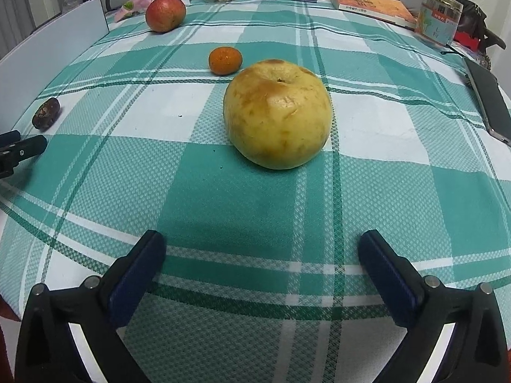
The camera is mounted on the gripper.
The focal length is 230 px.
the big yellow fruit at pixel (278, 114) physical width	0.06 m
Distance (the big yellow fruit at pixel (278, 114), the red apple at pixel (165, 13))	0.31 m
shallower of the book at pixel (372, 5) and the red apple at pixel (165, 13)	the red apple
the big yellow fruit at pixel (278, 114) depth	0.10 m
